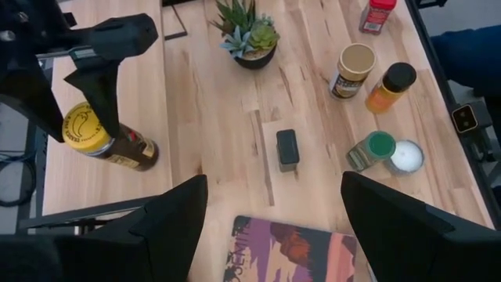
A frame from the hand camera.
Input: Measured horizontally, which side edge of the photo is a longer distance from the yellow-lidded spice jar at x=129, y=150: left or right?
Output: right
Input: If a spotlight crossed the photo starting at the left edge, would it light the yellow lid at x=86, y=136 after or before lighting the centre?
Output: before
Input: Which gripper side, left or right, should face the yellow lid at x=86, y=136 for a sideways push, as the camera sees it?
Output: left
